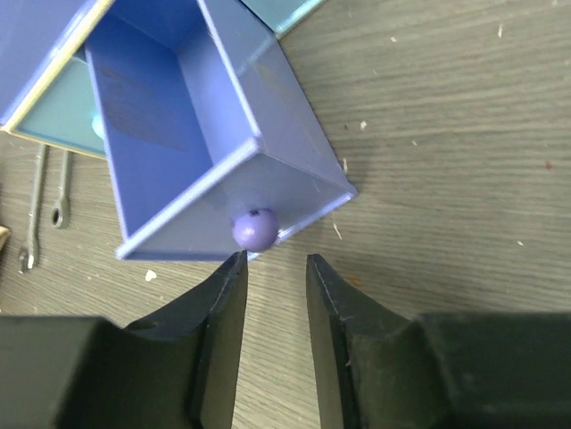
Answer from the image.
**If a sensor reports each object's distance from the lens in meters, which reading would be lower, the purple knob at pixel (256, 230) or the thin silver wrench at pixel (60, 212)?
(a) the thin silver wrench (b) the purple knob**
b

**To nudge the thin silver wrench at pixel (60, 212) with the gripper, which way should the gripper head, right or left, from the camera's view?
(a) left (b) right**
a

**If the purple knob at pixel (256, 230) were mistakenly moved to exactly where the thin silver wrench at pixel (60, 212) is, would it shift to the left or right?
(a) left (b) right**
a

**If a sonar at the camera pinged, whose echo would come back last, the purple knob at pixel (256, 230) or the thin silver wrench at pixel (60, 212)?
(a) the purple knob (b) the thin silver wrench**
b

